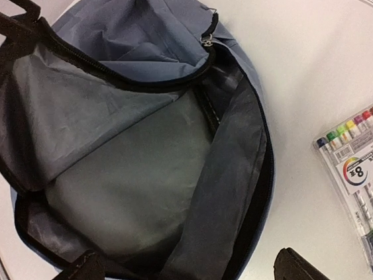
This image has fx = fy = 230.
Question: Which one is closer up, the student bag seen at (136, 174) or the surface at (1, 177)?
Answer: The student bag seen at (136, 174)

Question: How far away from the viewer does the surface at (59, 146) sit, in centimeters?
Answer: 24 centimeters

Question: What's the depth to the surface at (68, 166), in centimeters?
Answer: 25 centimeters

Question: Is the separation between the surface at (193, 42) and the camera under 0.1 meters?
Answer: No

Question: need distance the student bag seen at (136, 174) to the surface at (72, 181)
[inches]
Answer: 3 inches

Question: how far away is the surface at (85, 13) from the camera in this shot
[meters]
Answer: 0.28 meters

